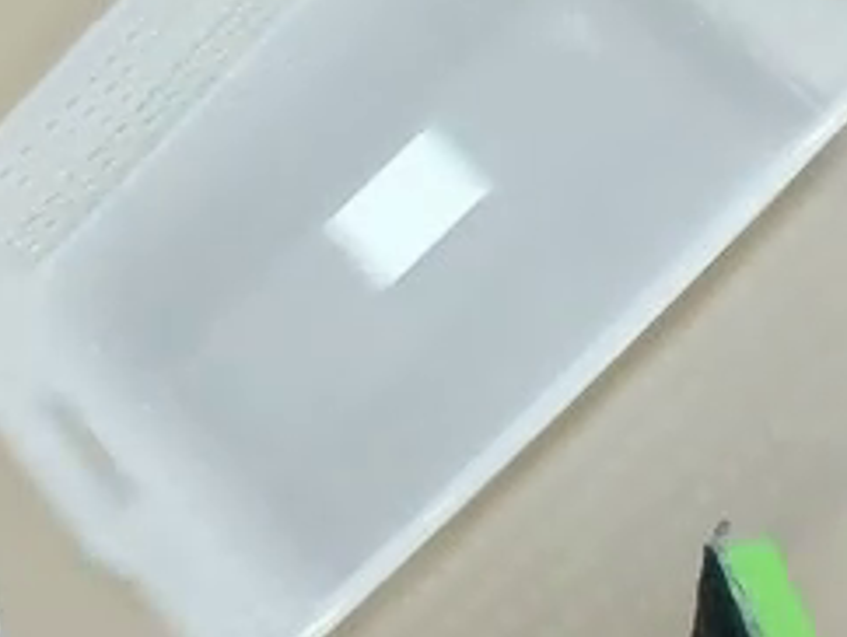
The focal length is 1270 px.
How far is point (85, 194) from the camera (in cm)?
50.6
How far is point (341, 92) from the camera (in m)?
0.493
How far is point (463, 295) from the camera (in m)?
0.464
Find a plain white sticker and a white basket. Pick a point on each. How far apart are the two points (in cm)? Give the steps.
Plain white sticker: at (432, 187), depth ≈ 47.5 cm
White basket: at (488, 57), depth ≈ 47.6 cm
Gap in the image plane ≈ 5.4 cm
Depth gap = 47.6 - 47.5 = 0.1 cm
Distance = √(gap in the image plane² + depth gap²) = √(5.4² + 0.1²) = 5.4 cm
